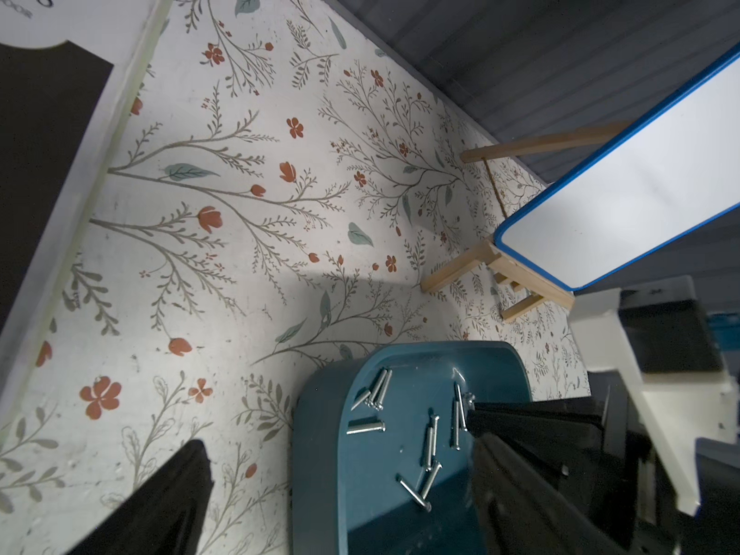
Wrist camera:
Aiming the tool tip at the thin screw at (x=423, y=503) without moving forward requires 7 cm to the right and 18 cm down.
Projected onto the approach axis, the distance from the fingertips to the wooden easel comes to 18 cm.
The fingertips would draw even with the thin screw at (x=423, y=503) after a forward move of 9 cm.
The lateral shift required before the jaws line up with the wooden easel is 16 cm to the right.
